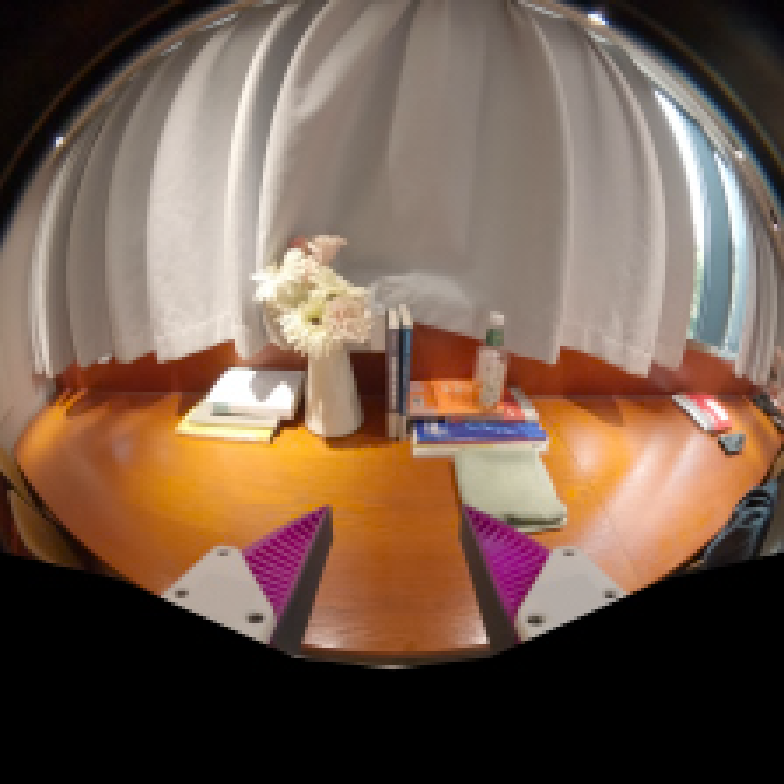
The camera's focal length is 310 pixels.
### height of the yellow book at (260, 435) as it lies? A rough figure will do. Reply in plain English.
It's 0.02 meters tall.

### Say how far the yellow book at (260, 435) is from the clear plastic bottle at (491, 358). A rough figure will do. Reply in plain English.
Looks like 0.50 meters.

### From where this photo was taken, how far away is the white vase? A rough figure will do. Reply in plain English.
I'd say 0.61 meters.

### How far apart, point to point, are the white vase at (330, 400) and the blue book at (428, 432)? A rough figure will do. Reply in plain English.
Estimated: 0.21 meters.

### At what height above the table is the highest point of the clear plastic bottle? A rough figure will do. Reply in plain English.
It reaches 0.25 meters.

